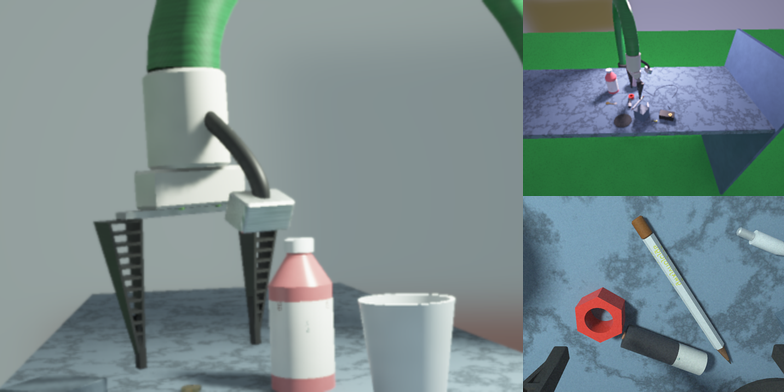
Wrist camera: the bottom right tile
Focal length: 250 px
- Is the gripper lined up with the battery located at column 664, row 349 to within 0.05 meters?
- Yes.
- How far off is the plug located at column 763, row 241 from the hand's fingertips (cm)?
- I'd put it at 9.1 centimeters.
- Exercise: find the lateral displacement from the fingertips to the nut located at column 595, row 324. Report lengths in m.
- Should be 0.051 meters left.
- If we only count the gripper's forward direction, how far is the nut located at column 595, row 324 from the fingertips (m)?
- 0.060 meters in the pointing direction.
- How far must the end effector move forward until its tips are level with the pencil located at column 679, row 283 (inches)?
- 2.2 inches more.
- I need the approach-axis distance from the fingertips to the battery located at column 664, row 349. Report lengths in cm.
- About 4.9 centimeters.
